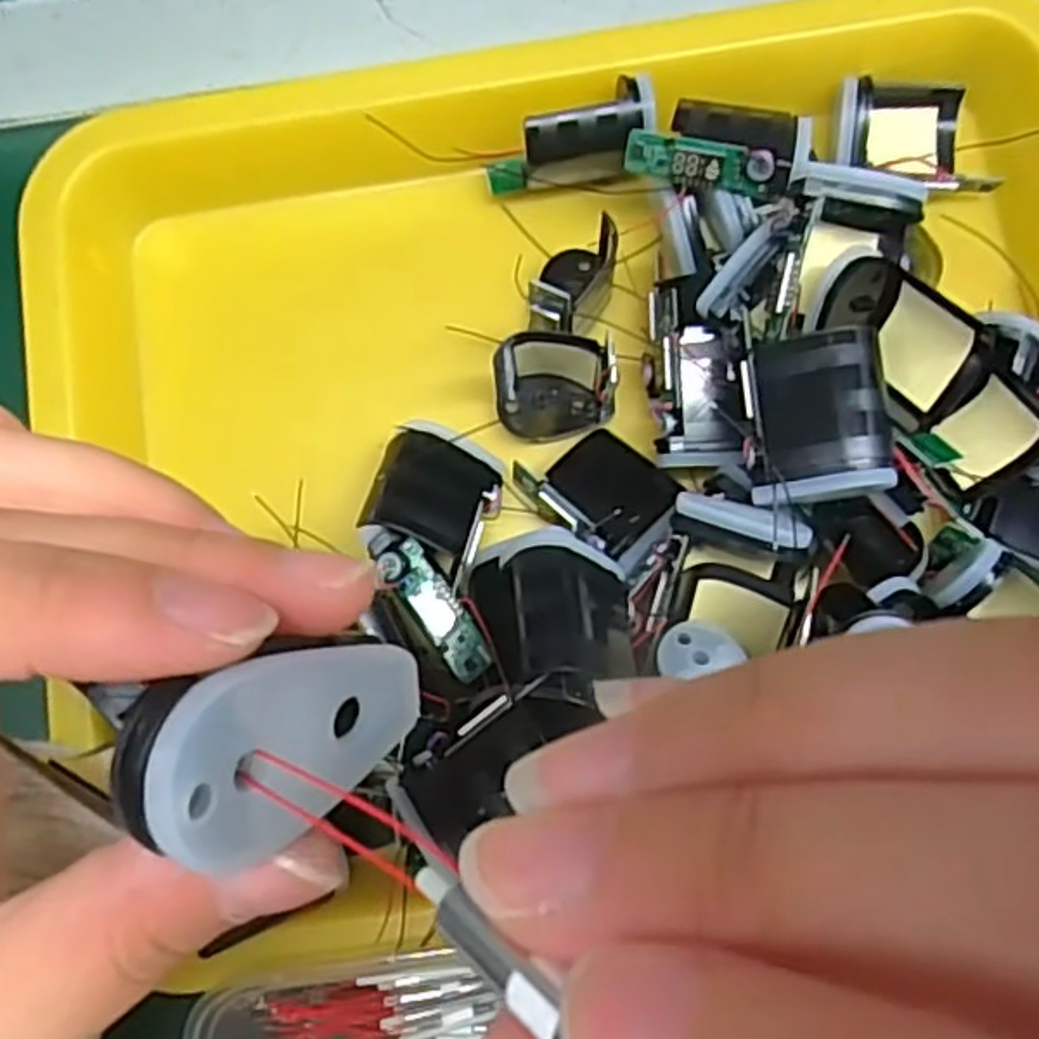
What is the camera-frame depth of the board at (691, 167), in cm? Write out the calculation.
Edges: (624, 150), (774, 177)
True size across the line of sight ≈ 4.5 cm
Apparent size = √((774 - 624)² + (177 - 150)²) = 152 px
Focal length ≈ 970 px
Distance from the camera = focal length · true size / apparent size = 970 · 4.5 / 152 = 28.7 cm
